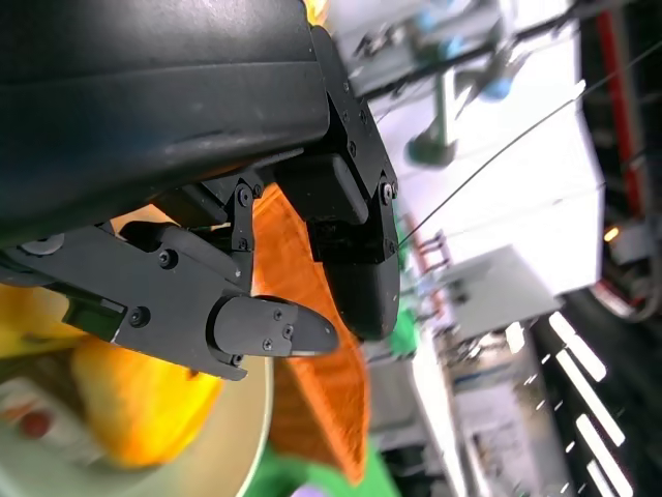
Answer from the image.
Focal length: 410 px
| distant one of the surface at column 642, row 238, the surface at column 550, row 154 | the surface at column 642, row 238 |
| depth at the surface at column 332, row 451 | 0.4 metres |
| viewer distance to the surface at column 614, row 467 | 5.2 metres |
